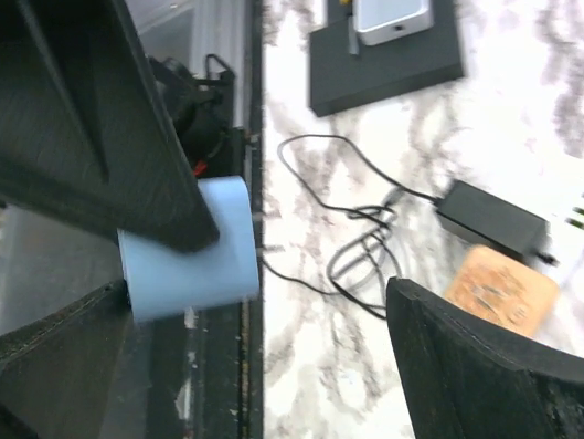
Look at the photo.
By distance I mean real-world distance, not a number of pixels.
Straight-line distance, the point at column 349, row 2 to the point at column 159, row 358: 454 mm.
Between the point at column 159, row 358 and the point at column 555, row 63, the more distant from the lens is the point at column 159, row 358.
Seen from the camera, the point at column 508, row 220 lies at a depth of 297 mm.
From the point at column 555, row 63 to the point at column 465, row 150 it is 105 mm.
